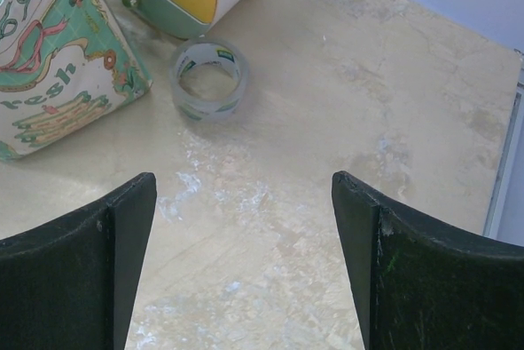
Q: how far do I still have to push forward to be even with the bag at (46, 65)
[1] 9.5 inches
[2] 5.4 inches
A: [2]
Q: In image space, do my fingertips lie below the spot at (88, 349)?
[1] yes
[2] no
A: [2]
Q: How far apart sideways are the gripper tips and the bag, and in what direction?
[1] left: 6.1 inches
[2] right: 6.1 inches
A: [1]
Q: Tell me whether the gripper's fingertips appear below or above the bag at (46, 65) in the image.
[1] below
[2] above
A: [1]
